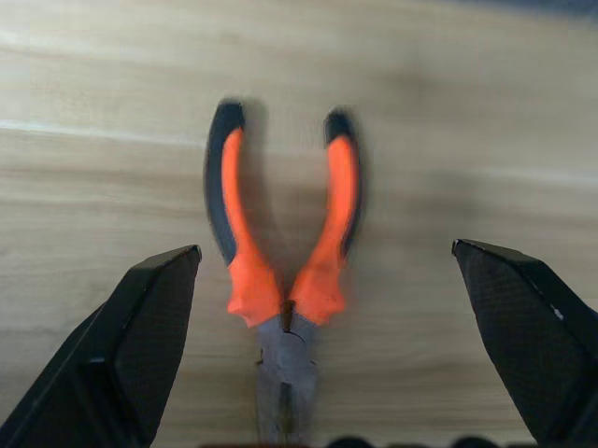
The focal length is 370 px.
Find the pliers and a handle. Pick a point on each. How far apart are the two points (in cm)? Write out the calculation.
Pliers: pixel (285, 368), depth ≈ 14.2 cm
Handle: pixel (256, 299), depth ≈ 14.1 cm
Offset in the image plane ≈ 2.9 cm
Depth offset = 14.2 - 14.1 = 0.1 cm
Straight-line distance = √(offset in the image plane² + depth offset²) = √(2.9² + 0.1²) = 2.9 cm
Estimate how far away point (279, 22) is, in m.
0.182
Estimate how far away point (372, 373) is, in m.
0.159
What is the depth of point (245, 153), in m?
0.167
